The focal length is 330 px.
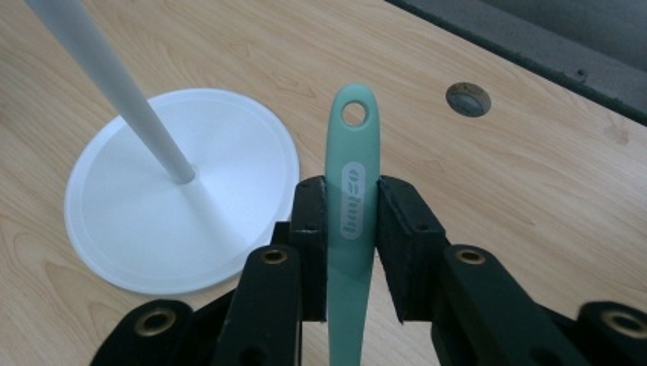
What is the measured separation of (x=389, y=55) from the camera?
391mm

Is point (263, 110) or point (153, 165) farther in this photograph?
point (263, 110)

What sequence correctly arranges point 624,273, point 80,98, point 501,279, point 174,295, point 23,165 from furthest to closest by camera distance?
point 80,98 > point 23,165 > point 624,273 > point 174,295 > point 501,279

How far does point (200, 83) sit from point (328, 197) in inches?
12.48

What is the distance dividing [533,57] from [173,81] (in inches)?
52.97

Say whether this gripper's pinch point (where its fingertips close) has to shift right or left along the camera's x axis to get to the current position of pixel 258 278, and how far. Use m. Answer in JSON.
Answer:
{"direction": "left", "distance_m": 0.021}

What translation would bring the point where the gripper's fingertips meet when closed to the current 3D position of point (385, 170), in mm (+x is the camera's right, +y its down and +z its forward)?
(51, -19, 208)

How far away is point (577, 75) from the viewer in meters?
1.20

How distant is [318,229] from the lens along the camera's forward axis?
7.6 cm

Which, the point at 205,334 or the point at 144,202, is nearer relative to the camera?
the point at 205,334

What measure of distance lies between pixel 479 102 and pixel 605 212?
157 mm

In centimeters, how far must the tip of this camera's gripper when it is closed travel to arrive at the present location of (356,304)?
4.0

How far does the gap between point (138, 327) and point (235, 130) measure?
0.935 ft

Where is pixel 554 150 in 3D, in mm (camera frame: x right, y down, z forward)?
(236, -33, 336)

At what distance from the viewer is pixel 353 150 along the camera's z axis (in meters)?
0.10

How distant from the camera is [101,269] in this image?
0.26 meters

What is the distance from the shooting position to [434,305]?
7.6 cm

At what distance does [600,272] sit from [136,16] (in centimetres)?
56.7

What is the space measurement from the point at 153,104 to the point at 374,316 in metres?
0.29

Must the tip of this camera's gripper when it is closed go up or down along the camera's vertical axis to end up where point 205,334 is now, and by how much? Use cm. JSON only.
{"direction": "down", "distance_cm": 2.3}

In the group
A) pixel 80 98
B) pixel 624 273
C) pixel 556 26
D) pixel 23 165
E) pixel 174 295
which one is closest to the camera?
pixel 174 295

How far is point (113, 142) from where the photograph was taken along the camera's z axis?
0.32 meters

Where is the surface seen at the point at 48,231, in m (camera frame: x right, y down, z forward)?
(-0.238, 0.042, 0.285)

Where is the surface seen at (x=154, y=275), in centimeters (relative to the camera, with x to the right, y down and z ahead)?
(-13.3, 7.3, 26.1)

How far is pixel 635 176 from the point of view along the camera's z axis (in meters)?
0.32

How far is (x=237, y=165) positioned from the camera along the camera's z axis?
307mm

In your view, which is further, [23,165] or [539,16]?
[539,16]
